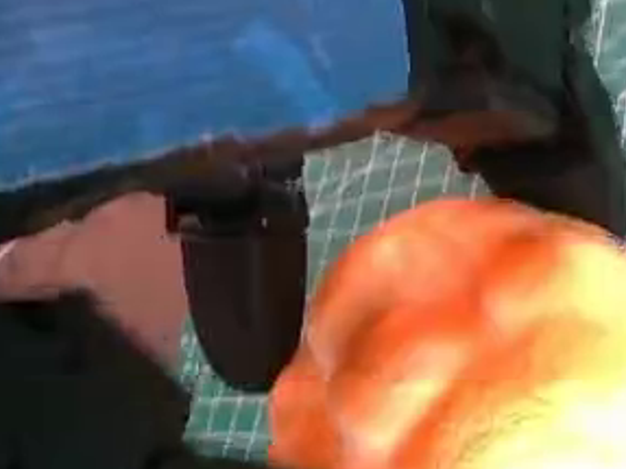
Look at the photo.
depth of the point at (x=498, y=147) relative to the point at (x=467, y=94), how much more
approximately 2.0cm
What's the z-distance of the point at (x=563, y=186) from the camera?
approximately 13.9cm
So how far away from us is the point at (x=528, y=411) in this picture?
approximately 11.2cm
What distance separates the point at (x=555, y=188) from the camera?
approximately 13.9cm
Please estimate how far the point at (x=555, y=188) lies from the point at (x=607, y=206).
approximately 0.9cm
For the log: distance between the point at (x=563, y=186) and the point at (x=498, y=147)?
approximately 1.2cm
